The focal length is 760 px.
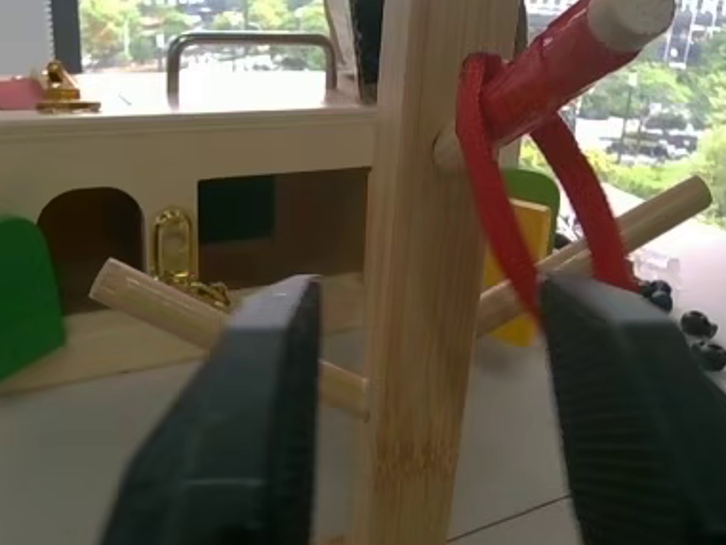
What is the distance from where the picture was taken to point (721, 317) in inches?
21.10

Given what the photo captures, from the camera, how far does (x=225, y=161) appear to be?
15.47 inches

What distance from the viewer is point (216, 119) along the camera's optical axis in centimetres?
38.4

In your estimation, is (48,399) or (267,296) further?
(48,399)

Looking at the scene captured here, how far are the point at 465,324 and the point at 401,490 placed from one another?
43 millimetres

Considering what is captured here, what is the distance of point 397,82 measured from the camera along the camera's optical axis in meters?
0.14

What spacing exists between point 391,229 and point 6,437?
294 mm

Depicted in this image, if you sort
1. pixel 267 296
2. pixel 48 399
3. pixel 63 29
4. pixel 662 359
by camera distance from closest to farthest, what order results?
pixel 662 359
pixel 267 296
pixel 48 399
pixel 63 29

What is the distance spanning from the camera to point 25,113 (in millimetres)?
366

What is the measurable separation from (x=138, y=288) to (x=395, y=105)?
71mm

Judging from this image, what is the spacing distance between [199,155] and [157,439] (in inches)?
12.95

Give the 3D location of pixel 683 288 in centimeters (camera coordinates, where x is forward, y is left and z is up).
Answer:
(58.2, -24.8, -1.3)

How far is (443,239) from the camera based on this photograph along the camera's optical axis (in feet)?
0.48

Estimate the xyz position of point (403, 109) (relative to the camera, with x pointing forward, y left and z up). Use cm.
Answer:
(13.8, -0.7, 3.0)

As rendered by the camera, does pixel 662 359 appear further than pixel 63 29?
No

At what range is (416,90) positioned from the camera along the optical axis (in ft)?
0.45

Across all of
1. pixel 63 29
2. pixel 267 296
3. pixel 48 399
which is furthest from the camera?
pixel 63 29

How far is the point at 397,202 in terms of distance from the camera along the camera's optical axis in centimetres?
14.2

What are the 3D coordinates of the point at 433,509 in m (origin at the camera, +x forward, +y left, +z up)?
(0.174, -0.016, -0.055)

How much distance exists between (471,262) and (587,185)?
28 mm

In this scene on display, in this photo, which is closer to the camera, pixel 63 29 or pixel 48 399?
pixel 48 399

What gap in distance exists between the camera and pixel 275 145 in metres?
0.40

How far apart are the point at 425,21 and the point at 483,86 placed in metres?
0.02
